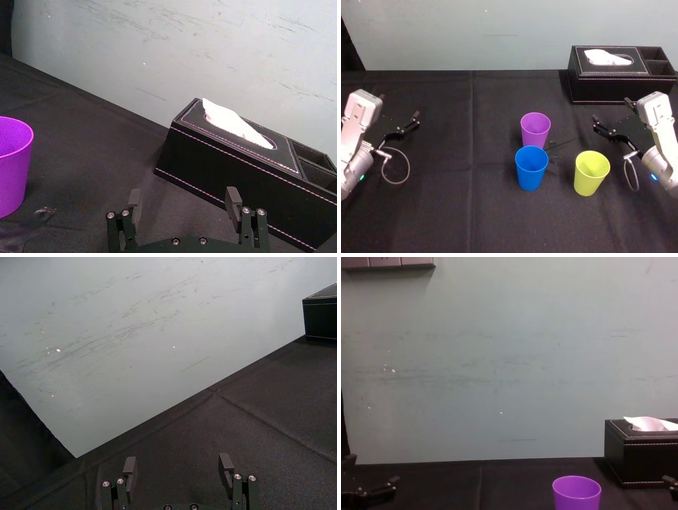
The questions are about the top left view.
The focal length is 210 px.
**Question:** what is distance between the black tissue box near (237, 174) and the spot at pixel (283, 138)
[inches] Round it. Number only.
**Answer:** 5

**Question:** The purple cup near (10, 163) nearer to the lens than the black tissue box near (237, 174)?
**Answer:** yes

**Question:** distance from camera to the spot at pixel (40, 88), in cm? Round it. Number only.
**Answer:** 42

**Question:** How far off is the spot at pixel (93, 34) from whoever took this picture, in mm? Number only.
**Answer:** 705

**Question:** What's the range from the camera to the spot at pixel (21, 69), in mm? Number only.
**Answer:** 469

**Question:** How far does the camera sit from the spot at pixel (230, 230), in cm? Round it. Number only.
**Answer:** 27

